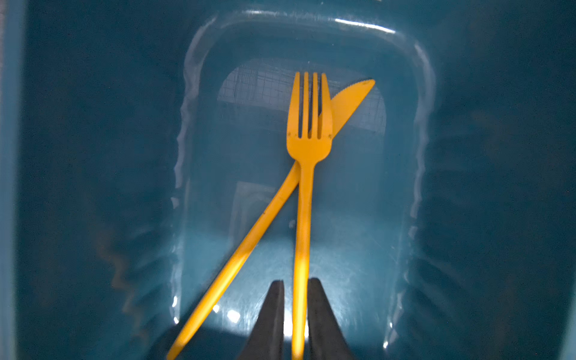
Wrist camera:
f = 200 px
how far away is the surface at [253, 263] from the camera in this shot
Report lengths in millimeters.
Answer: 120 millimetres
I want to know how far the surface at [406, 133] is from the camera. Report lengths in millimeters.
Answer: 113 millimetres
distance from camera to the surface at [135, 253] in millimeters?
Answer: 99 millimetres
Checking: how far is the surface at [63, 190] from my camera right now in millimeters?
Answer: 68 millimetres
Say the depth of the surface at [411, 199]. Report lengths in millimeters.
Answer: 113 millimetres
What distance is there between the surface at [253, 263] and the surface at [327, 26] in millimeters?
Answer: 131 millimetres
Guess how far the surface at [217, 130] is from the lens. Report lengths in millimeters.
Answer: 114 millimetres
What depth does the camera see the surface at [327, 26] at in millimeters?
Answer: 109 millimetres
